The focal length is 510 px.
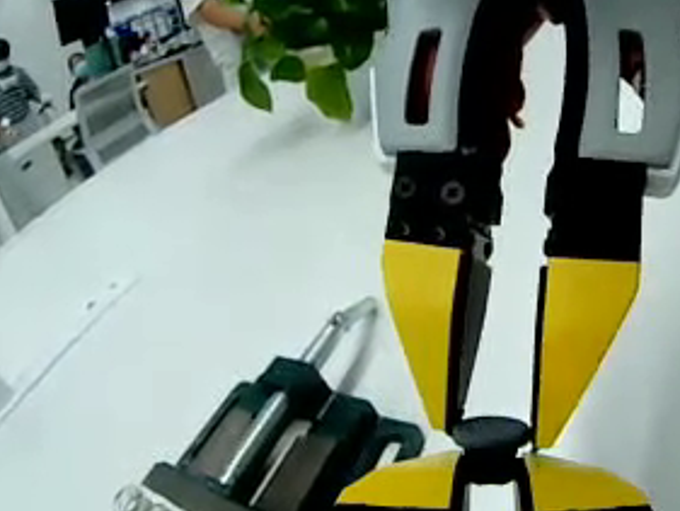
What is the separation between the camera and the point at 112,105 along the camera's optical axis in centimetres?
306.2

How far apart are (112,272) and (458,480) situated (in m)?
0.575

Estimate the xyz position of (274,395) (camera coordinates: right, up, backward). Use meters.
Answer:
(-0.037, -0.072, -0.262)

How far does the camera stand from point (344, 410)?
10.17 inches

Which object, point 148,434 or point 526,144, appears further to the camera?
point 526,144

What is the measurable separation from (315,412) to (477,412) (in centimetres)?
8.6

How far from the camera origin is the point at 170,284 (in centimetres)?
50.5

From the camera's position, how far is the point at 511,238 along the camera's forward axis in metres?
0.381

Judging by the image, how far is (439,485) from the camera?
95mm

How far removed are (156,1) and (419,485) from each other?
21.192 feet

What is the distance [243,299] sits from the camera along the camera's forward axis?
17.10 inches

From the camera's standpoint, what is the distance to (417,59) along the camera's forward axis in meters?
0.127

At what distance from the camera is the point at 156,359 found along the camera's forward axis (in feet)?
1.311

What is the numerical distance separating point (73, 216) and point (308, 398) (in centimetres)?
79.8

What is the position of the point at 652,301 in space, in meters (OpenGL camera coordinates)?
(0.189, -0.030, -0.272)

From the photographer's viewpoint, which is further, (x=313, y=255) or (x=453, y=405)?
(x=313, y=255)

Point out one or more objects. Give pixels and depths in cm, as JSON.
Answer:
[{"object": "stopper", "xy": [492, 437], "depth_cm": 11.3}]
